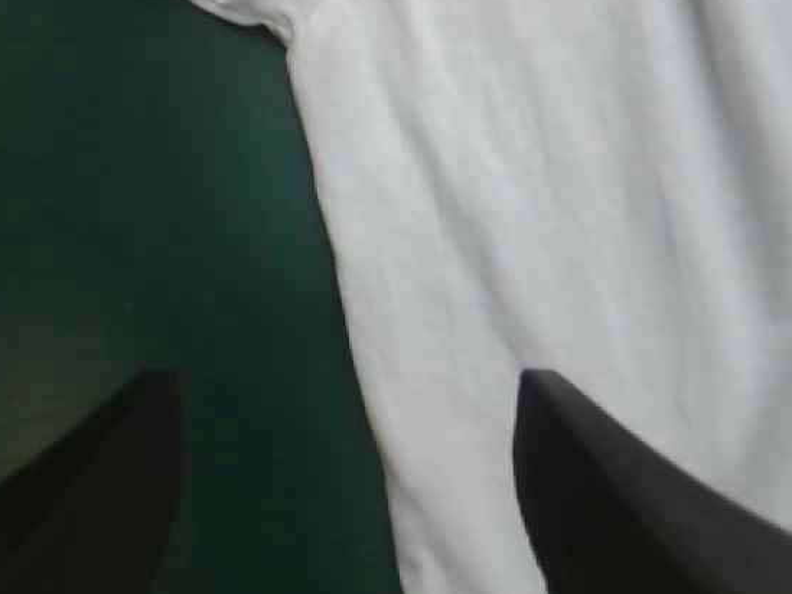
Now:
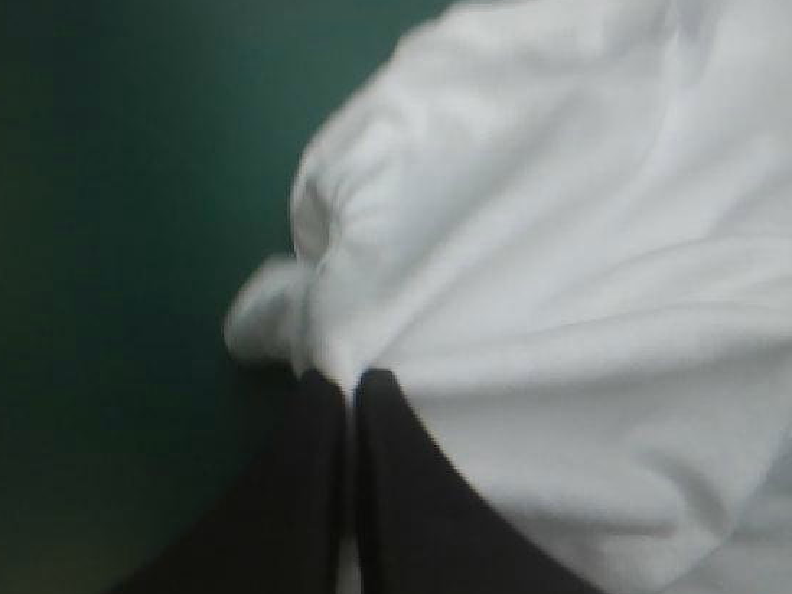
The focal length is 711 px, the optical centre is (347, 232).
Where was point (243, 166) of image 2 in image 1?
out of view
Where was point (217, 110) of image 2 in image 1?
out of view
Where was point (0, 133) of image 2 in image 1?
out of view
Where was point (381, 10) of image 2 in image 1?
out of view
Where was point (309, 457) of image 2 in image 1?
on the gripper
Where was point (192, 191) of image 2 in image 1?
out of view
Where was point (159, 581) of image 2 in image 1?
on the gripper
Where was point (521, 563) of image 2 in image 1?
on the gripper
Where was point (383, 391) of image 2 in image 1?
on the gripper
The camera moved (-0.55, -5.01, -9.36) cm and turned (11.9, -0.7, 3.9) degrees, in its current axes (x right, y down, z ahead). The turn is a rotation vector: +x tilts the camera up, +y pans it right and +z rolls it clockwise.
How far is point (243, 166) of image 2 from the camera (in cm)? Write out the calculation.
Same point in image 1: out of view, so can't triangulate
Depth by eye ≈ 35.9 cm
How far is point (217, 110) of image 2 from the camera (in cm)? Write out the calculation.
Same point in image 1: out of view, so can't triangulate
Depth by eye ≈ 36.8 cm
